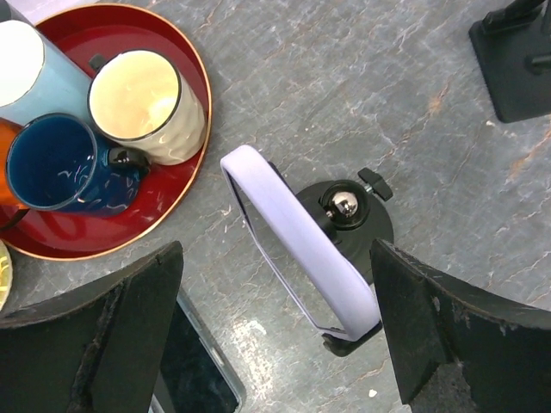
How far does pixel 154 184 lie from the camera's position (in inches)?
14.47

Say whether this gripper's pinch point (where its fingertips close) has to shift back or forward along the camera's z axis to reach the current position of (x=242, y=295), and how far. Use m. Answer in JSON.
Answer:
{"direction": "forward", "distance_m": 0.191}

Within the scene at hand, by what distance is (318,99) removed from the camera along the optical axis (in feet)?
1.20

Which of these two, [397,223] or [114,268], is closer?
[397,223]

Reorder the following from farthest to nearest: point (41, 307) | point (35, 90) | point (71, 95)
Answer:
point (71, 95)
point (35, 90)
point (41, 307)

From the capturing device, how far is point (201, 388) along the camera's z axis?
32.0 centimetres

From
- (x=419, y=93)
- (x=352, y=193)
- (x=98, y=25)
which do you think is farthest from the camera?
(x=98, y=25)

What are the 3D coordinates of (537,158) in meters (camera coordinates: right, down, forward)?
(0.251, -0.048, 0.326)

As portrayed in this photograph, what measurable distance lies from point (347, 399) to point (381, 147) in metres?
0.25

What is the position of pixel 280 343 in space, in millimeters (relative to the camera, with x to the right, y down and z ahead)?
(0, 132, 327)

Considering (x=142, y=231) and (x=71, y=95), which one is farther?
(x=142, y=231)

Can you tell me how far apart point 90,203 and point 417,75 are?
13.81 inches

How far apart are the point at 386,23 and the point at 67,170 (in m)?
0.38

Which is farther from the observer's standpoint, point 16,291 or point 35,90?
point 16,291

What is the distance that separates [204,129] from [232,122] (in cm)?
3.7

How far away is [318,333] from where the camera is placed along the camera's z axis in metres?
0.32

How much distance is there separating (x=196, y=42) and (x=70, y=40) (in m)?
0.17

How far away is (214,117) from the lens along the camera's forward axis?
0.38 m

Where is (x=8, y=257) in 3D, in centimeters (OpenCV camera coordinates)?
(-27.9, 5.1, 34.2)

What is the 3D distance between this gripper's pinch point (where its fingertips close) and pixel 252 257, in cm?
20.1

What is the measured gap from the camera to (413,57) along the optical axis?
36.0 cm

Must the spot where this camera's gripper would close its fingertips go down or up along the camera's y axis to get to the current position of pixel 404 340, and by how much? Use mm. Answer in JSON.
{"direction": "down", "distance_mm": 24}

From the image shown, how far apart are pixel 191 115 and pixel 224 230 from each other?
0.12 metres

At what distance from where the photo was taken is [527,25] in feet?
1.12

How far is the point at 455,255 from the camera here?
0.32 metres

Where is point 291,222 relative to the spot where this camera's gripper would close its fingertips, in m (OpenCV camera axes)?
(0.005, -0.014, -0.048)

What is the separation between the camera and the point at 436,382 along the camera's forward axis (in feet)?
0.28
